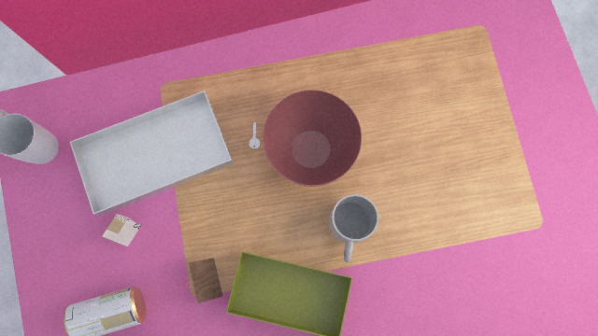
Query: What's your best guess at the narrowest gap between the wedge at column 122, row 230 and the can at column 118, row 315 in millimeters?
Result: 80
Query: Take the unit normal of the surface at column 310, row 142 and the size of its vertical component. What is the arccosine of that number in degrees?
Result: 0
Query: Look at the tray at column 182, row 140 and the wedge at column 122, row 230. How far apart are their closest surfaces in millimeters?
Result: 20
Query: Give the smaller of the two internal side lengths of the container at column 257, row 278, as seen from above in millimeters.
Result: 103
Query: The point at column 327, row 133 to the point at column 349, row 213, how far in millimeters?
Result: 161
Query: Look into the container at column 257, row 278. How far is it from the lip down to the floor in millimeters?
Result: 53
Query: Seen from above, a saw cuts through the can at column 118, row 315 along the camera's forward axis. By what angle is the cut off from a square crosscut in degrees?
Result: 16
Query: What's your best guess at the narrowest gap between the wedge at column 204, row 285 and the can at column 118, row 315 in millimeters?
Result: 103
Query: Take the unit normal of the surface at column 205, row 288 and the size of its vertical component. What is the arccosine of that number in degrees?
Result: 56
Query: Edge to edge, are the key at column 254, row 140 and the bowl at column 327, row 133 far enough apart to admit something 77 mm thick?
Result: no
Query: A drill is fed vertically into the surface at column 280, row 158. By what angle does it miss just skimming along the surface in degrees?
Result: 37
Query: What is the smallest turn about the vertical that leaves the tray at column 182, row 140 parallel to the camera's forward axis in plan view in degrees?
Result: 68
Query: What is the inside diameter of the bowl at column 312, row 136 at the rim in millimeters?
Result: 172
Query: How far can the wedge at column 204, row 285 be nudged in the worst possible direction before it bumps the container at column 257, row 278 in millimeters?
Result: 19
